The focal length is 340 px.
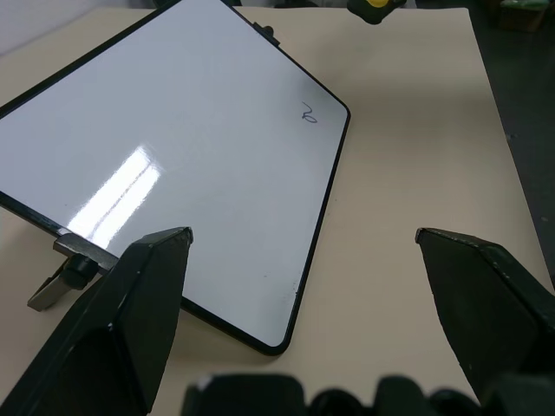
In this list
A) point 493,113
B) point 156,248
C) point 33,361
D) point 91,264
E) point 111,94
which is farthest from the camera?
point 493,113

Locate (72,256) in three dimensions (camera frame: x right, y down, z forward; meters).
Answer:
(-0.100, 0.023, 0.164)

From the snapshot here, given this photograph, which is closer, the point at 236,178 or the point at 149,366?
the point at 149,366

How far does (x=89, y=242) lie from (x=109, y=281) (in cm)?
12.4

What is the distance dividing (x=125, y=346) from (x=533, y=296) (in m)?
0.075

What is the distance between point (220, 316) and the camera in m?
0.203

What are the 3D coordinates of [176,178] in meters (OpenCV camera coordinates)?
(-0.067, -0.020, 0.227)

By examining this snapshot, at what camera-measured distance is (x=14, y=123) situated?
18.1cm

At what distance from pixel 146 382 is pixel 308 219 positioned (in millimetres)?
223

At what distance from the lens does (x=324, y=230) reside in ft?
0.930

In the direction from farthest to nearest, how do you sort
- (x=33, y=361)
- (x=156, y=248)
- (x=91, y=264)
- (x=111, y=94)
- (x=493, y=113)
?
(x=493, y=113) → (x=111, y=94) → (x=91, y=264) → (x=156, y=248) → (x=33, y=361)

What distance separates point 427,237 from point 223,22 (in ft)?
1.080

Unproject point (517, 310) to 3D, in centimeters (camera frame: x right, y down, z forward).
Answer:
(4.4, 1.9, 6.2)

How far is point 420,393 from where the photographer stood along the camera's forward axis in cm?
5.3

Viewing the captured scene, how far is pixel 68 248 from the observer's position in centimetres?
16.4

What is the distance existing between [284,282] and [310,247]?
1.59 inches

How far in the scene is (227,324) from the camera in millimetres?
203

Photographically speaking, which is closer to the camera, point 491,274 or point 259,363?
point 491,274

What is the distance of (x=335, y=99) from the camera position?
39.8 cm

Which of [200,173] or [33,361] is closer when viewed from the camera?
[33,361]

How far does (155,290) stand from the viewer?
71 millimetres

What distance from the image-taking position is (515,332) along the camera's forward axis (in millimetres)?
62

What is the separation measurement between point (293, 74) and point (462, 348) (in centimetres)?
35.0
